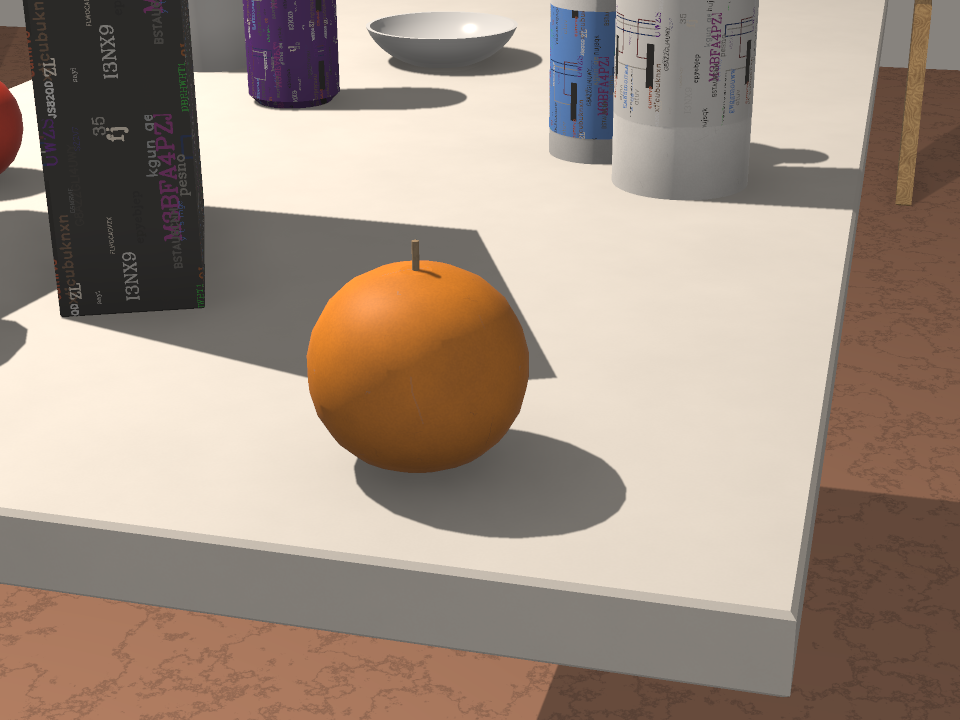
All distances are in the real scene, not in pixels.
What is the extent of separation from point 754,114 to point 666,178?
0.208 meters

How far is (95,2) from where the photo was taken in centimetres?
62.6

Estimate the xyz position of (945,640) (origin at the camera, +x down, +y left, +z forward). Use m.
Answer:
(0.351, -0.583, 1.928)

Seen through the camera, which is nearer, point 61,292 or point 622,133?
point 61,292

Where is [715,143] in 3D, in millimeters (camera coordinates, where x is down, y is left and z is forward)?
(-116, -126, 822)

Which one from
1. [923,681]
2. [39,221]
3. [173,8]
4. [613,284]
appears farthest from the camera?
[923,681]

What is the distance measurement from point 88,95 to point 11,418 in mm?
146

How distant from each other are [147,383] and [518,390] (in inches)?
6.71

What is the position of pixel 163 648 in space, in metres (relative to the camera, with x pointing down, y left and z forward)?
(0.361, 0.396, 1.924)

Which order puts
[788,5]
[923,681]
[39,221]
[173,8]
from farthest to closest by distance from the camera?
[923,681] > [788,5] > [39,221] > [173,8]

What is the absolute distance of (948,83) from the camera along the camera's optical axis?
4.843 metres

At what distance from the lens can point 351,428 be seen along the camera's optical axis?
1.660ft

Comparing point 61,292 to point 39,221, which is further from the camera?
point 39,221

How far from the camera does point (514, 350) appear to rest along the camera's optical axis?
51.1 cm

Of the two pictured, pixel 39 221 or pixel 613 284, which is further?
pixel 39 221

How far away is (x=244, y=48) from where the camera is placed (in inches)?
45.22

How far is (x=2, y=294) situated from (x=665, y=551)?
36.4cm

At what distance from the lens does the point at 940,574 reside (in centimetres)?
207.6

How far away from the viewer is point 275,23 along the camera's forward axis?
1006 mm

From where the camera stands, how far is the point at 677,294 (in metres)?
0.696

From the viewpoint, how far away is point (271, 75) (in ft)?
3.349

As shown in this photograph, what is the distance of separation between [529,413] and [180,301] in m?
0.188

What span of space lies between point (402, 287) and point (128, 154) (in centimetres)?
20.2
